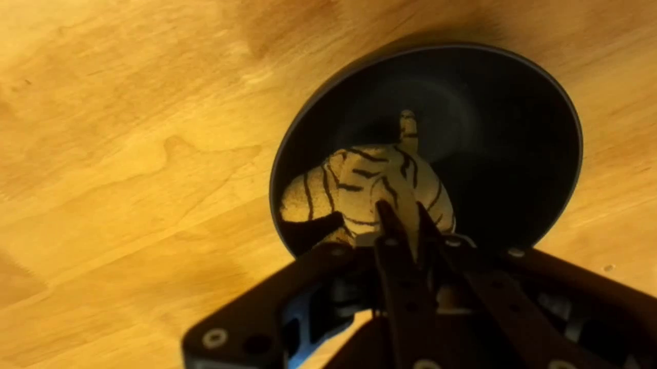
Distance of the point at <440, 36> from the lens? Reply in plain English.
I'd say 23 cm.
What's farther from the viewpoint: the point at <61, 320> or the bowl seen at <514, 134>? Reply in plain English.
The point at <61, 320> is further away.
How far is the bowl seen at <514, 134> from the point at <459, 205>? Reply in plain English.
It's about 6 cm.
